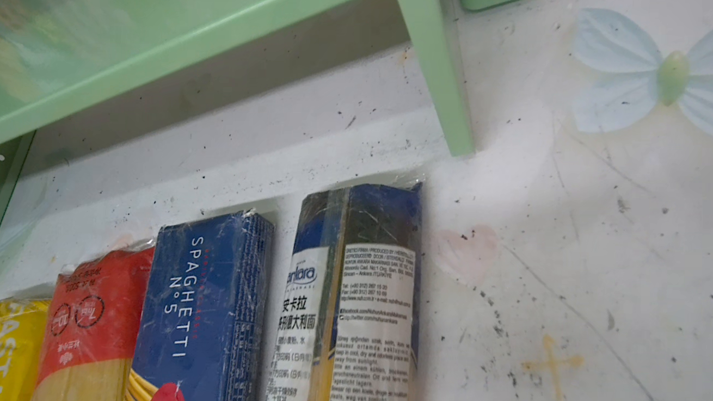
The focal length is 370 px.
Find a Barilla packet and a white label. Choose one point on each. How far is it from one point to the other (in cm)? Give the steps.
Barilla packet: at (194, 368), depth: about 19.9 cm
White label: at (299, 309), depth: about 19.0 cm
Gap across the image: about 6.7 cm
Depth gap = 19.9 - 19.0 = 0.9 cm
Straight-line distance = sqrt(gap across the image^2 + depth gap^2) = sqrt(6.7^2 + 0.9^2) = 6.8 cm
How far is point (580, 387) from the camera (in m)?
0.160
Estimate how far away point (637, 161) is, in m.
0.182
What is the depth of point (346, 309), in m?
0.177
